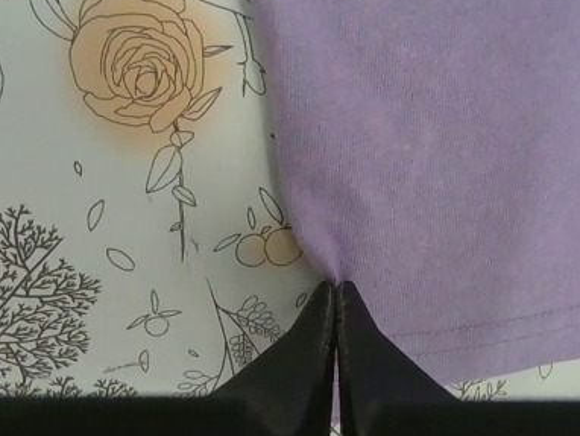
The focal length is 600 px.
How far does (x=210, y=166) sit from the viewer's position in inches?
5.25

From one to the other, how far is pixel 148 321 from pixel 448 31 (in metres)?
0.097

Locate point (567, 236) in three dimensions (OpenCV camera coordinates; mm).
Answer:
(74, 5, 153)

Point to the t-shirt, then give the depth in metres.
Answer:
(538, 72), 0.132 metres

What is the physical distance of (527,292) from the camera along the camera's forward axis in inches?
6.27

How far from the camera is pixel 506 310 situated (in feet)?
0.527

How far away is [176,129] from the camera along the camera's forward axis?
0.423 feet

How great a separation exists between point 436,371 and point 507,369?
0.023 m

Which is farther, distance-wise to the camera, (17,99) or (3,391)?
(3,391)

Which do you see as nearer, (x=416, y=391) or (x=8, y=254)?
(x=416, y=391)

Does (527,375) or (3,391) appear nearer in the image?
(3,391)

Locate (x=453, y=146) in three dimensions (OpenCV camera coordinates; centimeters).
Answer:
(3.8, -1.7, 13.8)

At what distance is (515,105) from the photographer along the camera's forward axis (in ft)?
0.444

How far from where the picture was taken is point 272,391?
0.265ft

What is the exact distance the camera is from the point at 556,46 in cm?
13.0

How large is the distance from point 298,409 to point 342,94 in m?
0.076

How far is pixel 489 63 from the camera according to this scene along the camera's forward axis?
0.130 metres
